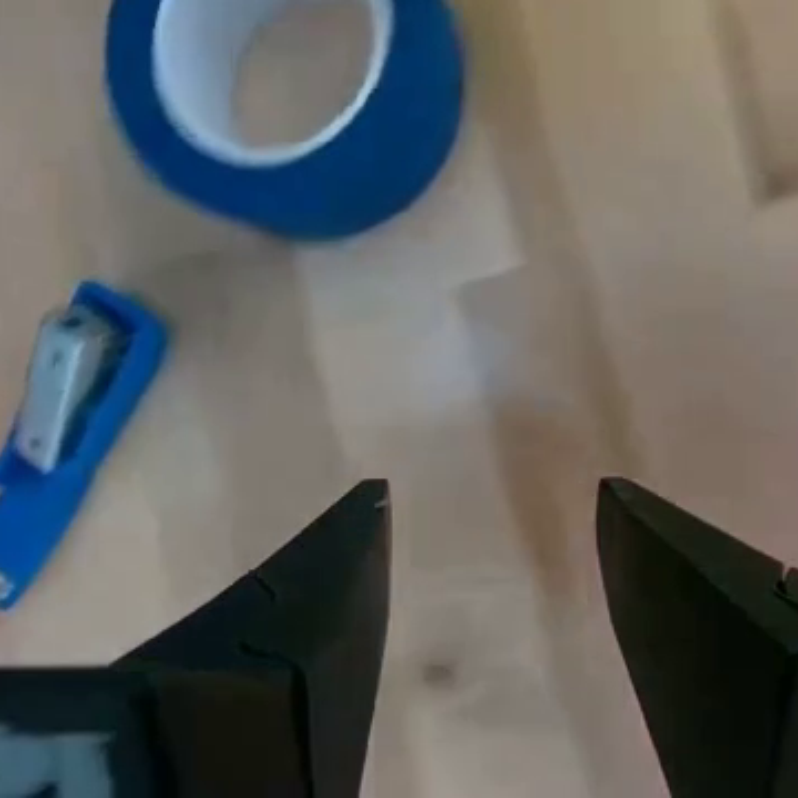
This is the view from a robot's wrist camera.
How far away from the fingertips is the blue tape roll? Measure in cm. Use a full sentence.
The separation between the fingertips and the blue tape roll measures 6.1 centimeters.

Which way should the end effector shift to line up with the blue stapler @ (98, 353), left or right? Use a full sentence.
The blue stapler @ (98, 353) is positioned to the gripper's left.

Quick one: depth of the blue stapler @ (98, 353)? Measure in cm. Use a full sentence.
Judging by eye, the blue stapler @ (98, 353) is 14.7 centimeters from the camera.

